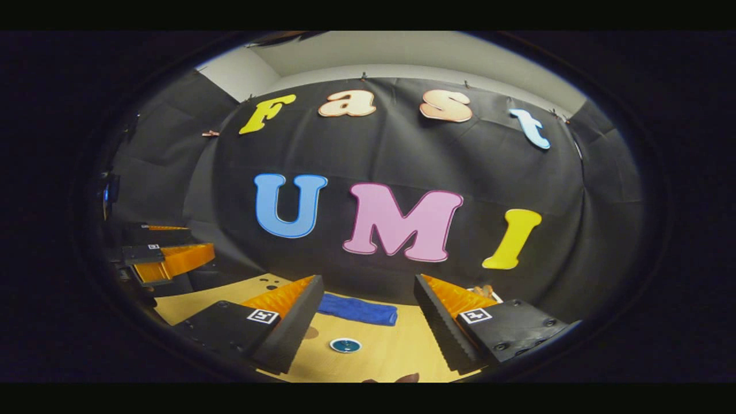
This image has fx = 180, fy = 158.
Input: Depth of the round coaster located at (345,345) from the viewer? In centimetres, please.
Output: 34.9 cm
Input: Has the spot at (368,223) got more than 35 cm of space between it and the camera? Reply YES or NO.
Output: YES
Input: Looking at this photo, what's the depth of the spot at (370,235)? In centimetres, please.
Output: 57.6 cm
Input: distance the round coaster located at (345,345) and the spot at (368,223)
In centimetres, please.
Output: 44.3 cm
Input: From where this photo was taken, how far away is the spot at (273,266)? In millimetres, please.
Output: 675 mm
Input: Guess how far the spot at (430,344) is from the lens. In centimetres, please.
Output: 41.9 cm
